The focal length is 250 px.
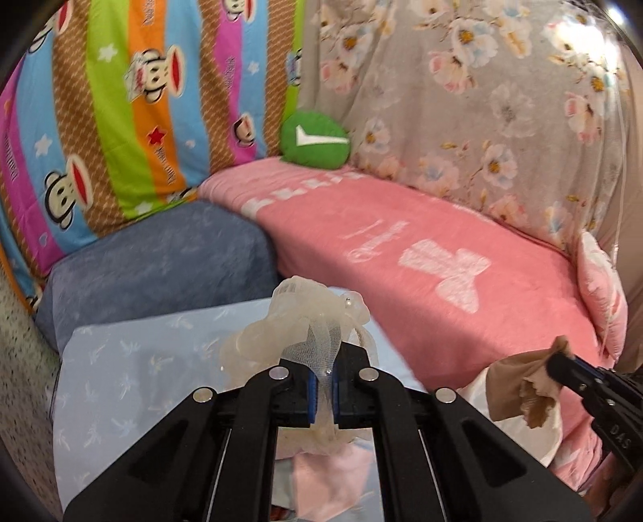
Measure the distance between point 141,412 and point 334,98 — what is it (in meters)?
1.34

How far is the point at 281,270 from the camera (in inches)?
31.35

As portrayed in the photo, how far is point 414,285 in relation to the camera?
493 mm

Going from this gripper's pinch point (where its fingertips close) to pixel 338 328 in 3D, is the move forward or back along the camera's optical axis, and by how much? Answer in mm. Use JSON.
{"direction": "back", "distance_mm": 24}

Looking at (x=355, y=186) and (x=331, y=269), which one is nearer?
(x=331, y=269)

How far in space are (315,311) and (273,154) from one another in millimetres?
1168

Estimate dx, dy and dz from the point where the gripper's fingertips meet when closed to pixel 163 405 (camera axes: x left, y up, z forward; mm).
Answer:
(247, -182, 135)

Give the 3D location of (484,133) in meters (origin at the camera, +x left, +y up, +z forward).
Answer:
(-0.603, 0.493, 0.708)

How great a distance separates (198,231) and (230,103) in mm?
516

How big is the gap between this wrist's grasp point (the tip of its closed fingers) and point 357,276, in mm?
417

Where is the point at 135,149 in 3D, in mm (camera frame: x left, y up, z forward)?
(608, 357, 546)

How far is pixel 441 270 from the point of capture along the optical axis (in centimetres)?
55.3

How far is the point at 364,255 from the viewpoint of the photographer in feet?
1.86

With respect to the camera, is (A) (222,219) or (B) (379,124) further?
(B) (379,124)

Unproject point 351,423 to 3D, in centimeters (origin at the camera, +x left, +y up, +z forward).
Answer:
(-0.7, -5.1, 6.5)

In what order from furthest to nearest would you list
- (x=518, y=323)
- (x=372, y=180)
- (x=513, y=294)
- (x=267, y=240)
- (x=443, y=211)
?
(x=372, y=180) > (x=443, y=211) > (x=267, y=240) > (x=513, y=294) > (x=518, y=323)

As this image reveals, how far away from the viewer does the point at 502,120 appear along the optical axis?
633 millimetres

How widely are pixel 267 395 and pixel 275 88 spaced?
117.7 centimetres

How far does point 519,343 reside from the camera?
37.8cm

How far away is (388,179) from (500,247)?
63.5cm

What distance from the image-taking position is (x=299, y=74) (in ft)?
3.09

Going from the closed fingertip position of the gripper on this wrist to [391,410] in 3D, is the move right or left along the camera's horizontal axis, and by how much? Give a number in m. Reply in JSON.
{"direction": "right", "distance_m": 0.019}

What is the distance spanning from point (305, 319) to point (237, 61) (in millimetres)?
1010

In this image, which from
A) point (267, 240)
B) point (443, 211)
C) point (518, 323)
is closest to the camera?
point (518, 323)

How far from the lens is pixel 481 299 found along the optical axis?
0.48 m

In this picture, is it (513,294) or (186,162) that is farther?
(186,162)

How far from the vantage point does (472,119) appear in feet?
2.34
